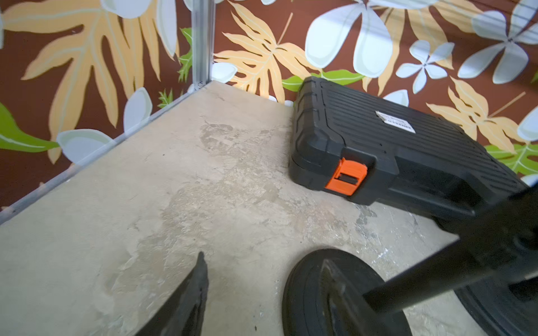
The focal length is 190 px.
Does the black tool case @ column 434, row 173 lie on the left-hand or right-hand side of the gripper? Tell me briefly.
Pretty sure it's right.
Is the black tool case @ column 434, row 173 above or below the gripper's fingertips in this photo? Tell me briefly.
The black tool case @ column 434, row 173 appears above the gripper's fingertips in the photo.
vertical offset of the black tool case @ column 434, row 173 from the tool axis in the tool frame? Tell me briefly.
The gripper should go 1.6 inches down.
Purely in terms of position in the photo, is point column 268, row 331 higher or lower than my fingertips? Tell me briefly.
In the photo, point column 268, row 331 appears lower than the fingertips.
